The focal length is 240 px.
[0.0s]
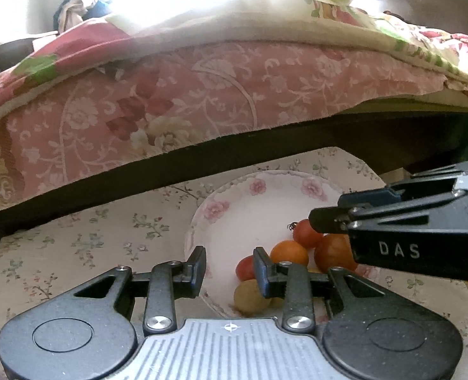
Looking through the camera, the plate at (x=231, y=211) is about 10.0 inches away.
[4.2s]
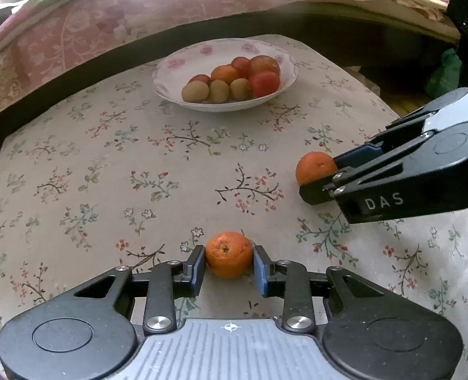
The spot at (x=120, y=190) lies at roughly 8.2 inches from the camera.
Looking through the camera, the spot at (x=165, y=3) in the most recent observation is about 11.2 inches away.
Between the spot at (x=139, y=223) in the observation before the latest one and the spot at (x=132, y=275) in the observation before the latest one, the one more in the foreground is the spot at (x=132, y=275) in the observation before the latest one.
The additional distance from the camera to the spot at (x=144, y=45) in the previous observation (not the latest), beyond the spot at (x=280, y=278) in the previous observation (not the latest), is 4.0 inches.
